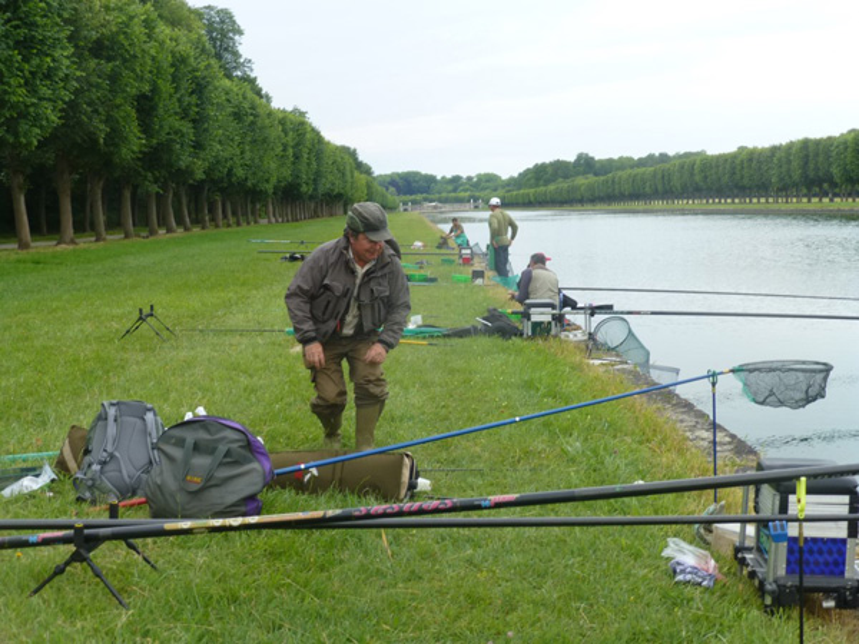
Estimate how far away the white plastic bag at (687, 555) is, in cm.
486.7
